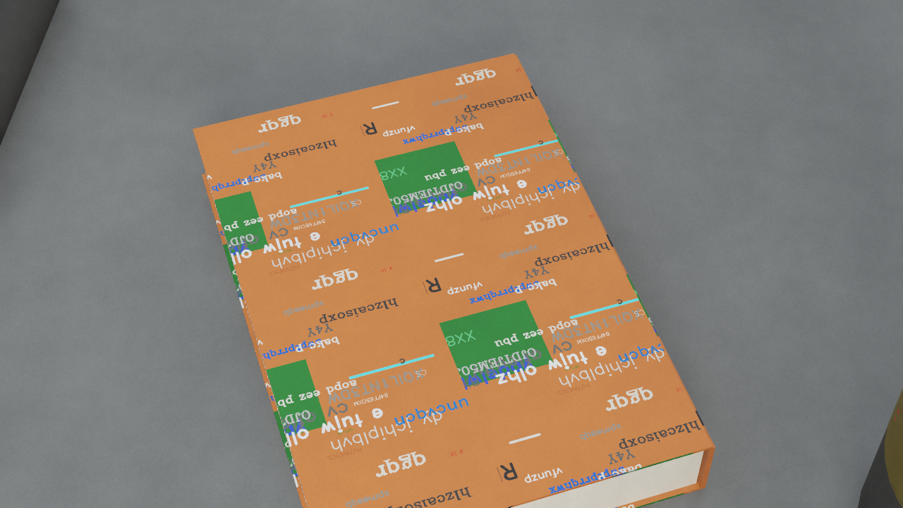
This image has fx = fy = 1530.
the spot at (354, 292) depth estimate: 0.516 m
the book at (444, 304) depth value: 0.513 m
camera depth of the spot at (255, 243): 0.529 m
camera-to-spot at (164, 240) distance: 0.564 m
